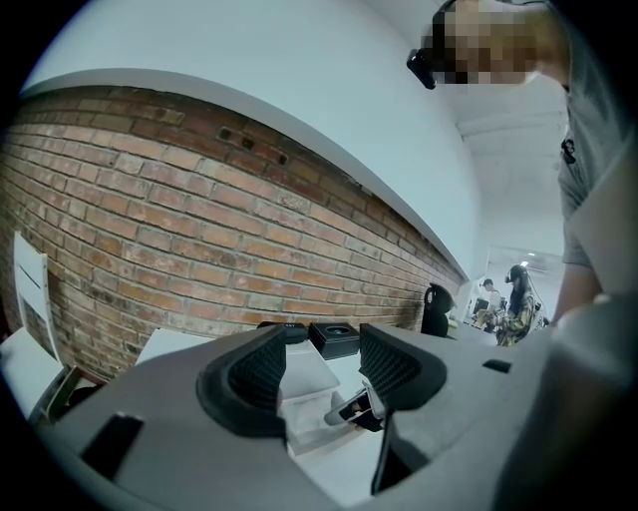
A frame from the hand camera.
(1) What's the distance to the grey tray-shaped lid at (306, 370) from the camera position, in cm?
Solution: 32.1 centimeters
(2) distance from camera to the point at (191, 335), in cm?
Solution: 35.2 centimeters
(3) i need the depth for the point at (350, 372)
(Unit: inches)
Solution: 17.5 inches
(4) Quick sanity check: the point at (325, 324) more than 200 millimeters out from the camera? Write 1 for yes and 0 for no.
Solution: 1
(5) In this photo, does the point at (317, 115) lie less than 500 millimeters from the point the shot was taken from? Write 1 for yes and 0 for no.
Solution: 1
